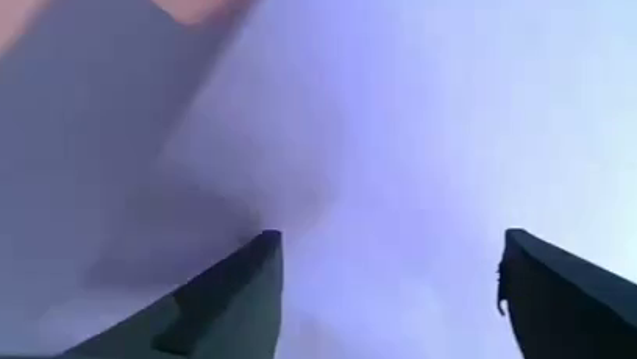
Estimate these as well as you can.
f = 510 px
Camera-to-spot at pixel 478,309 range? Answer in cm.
23.8
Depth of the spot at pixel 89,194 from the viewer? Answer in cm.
18.3
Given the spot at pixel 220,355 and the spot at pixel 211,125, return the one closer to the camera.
spot at pixel 220,355
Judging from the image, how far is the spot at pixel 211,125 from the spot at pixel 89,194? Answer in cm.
4.9
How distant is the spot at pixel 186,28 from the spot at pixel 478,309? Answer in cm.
17.9
